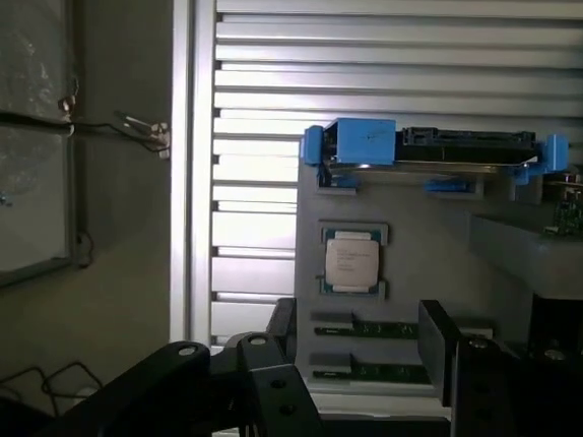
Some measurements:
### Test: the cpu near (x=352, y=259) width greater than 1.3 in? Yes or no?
yes

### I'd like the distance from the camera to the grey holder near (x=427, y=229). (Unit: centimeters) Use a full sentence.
Measured from the camera, the grey holder near (x=427, y=229) is 33.1 cm away.

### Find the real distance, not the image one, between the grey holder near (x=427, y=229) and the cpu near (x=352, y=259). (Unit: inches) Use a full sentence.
A straight line from the grey holder near (x=427, y=229) to the cpu near (x=352, y=259) would be 2.6 in long.

